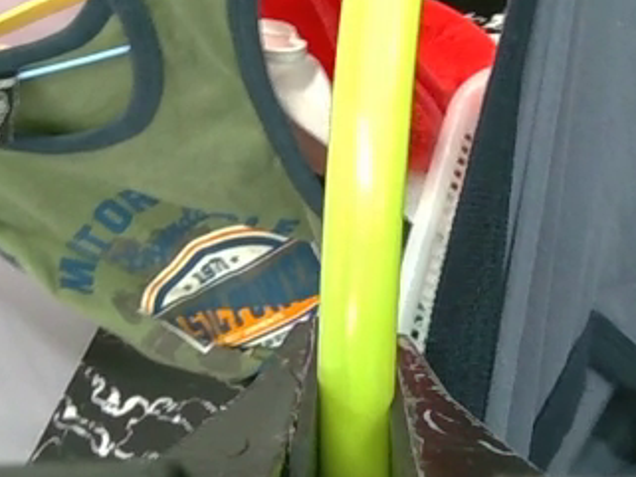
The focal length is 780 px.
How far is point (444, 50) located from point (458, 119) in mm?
53

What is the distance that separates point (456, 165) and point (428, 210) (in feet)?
0.152

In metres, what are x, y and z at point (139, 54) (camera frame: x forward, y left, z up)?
(0.415, 0.093, 0.097)

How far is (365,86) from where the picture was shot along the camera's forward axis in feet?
0.355

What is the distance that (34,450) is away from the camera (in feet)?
2.687

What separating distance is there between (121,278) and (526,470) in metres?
0.548

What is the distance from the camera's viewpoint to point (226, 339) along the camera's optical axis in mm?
626

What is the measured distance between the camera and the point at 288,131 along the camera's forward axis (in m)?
0.456

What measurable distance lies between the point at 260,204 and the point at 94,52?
151 mm

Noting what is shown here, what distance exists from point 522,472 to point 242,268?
0.527 meters

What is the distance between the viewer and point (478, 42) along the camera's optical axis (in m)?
0.583

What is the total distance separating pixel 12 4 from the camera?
74.1 centimetres

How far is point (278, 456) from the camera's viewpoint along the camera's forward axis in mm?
85

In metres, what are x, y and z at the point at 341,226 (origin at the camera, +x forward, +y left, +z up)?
(0.108, -0.003, 0.002)

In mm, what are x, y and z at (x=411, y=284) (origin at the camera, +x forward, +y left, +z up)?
(516, -63, -31)

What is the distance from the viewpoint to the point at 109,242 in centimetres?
58.6

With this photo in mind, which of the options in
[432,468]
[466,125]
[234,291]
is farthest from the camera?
[234,291]

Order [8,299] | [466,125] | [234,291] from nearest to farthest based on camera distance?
[466,125] < [234,291] < [8,299]

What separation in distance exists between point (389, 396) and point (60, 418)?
78.0 centimetres

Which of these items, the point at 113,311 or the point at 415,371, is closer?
the point at 415,371

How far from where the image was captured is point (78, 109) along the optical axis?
1.563ft

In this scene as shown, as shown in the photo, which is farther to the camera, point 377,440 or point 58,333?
point 58,333
